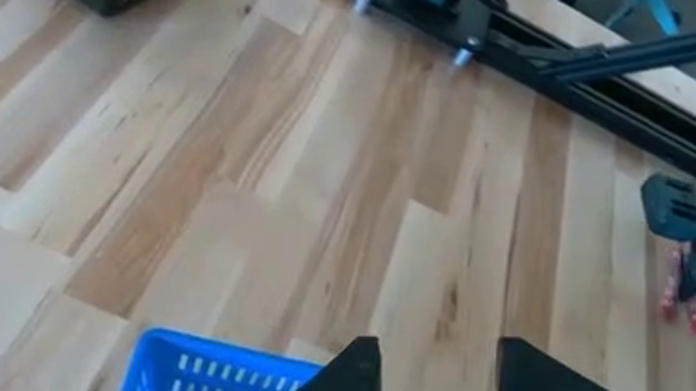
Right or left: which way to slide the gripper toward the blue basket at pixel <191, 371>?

Easy: left.

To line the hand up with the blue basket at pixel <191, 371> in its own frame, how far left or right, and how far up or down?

Move the gripper 11.1 cm to the left and 9.6 cm down.

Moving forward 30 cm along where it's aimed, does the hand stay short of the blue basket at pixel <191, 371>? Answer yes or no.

No

